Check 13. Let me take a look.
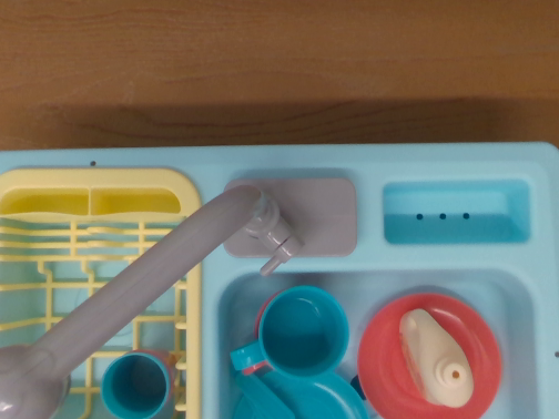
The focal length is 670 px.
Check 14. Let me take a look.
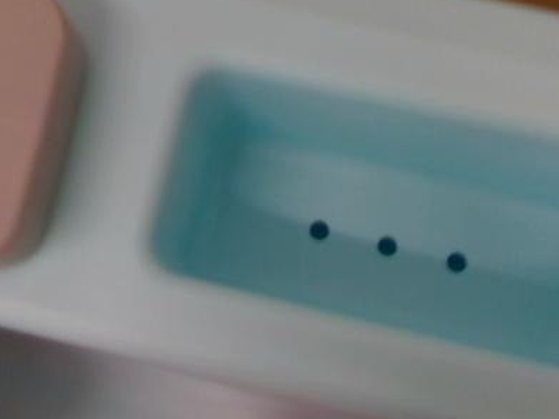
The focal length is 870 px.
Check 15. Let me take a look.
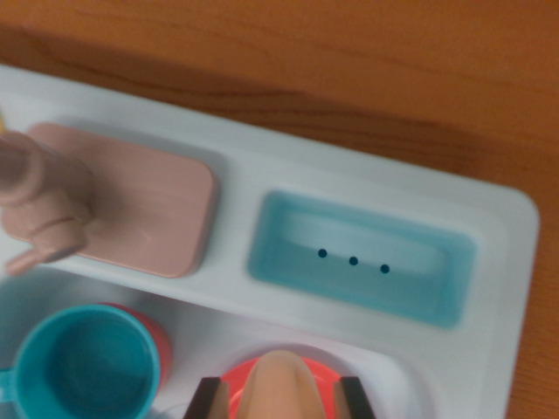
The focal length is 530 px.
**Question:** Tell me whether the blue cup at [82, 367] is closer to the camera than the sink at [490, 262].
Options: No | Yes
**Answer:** No

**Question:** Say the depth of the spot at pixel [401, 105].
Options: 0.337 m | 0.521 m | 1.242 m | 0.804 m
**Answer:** 0.337 m

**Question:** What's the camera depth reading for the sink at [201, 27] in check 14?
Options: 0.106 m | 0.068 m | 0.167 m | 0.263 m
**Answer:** 0.167 m

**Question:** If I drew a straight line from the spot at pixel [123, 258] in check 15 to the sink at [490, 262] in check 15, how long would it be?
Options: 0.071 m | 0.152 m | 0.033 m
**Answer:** 0.152 m

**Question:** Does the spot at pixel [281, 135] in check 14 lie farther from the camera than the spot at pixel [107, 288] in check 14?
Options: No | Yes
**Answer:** Yes

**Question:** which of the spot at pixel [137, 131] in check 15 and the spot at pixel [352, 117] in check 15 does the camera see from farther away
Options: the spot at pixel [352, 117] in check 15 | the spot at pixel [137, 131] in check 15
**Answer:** the spot at pixel [352, 117] in check 15

